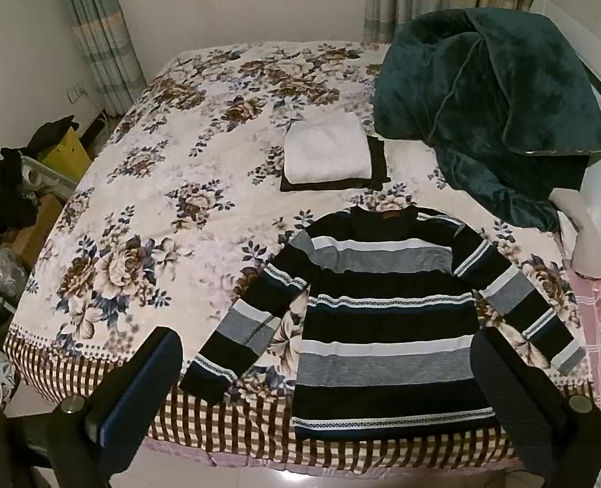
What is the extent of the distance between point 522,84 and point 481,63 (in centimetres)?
16.2

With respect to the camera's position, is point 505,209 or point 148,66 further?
point 148,66

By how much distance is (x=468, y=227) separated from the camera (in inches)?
33.86

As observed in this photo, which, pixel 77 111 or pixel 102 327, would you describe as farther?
pixel 77 111

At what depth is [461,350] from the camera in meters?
0.69

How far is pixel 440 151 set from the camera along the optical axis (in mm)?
1010

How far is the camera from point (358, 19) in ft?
5.20

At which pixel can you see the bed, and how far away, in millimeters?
(138,238), 958 millimeters

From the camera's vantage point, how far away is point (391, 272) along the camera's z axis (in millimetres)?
828

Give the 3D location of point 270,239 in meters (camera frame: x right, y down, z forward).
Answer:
(-0.079, -0.012, 0.926)

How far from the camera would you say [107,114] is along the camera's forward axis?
2156 millimetres

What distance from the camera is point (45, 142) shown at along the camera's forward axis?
4.966ft

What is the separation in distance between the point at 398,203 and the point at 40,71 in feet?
7.11

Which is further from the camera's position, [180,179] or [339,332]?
[180,179]

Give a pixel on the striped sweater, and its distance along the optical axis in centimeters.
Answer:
(382, 323), 75.2 centimeters

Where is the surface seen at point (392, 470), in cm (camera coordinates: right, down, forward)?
(18.2, 47.8, 61.2)

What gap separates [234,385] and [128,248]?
512 mm

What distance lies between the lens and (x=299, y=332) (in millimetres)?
766

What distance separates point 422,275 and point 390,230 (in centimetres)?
15.1
